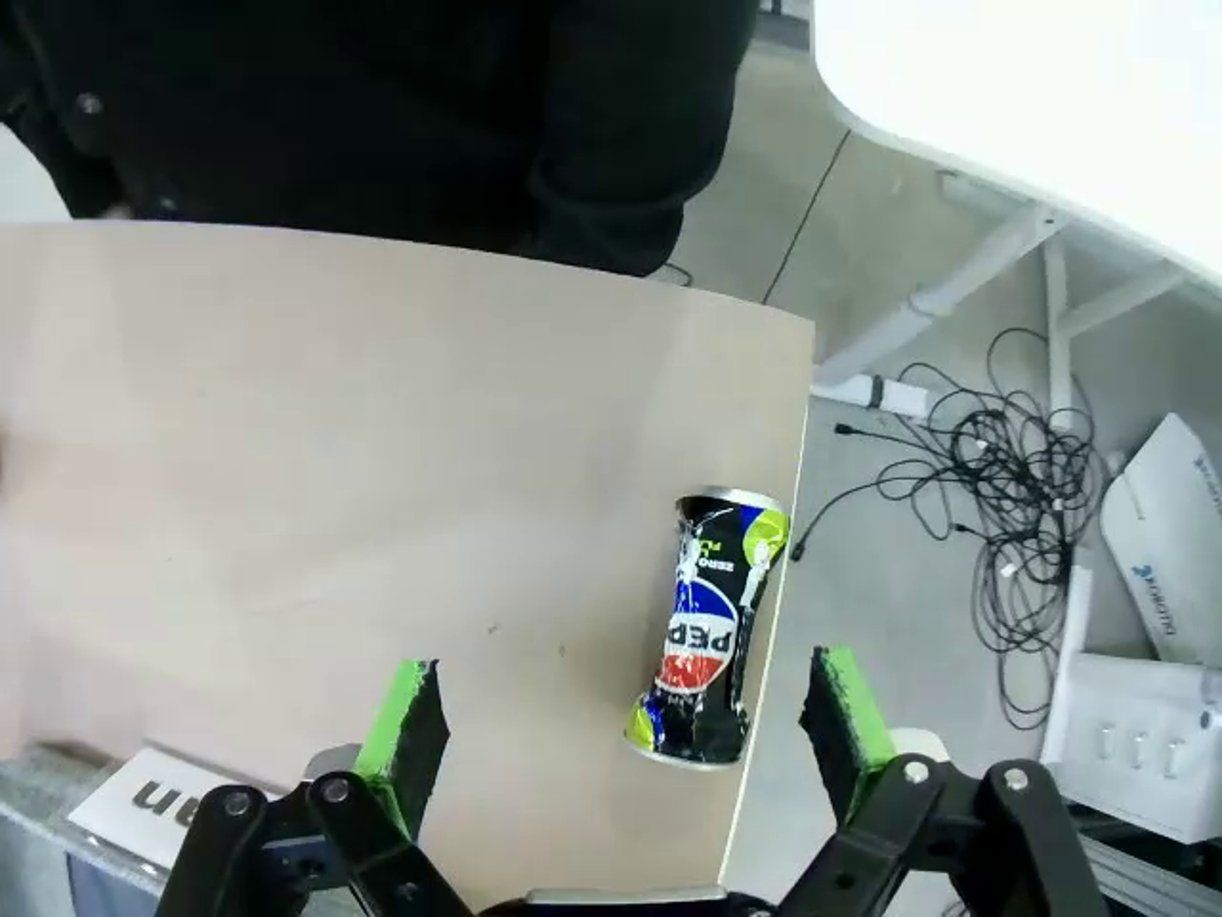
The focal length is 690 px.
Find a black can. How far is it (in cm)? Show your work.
Pixel: (690, 721)
Edges: (680, 762), (740, 492)
Apparent span = √((740 − 680)² + (762 − 492)²) = 277 px
Actual span ≈ 11.1 cm
Depth = focal length × actual span / apparent span = 690 × 11.1 / 277 = 27.6 cm
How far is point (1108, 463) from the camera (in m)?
1.248
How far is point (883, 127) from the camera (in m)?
0.368
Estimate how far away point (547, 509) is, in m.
0.317
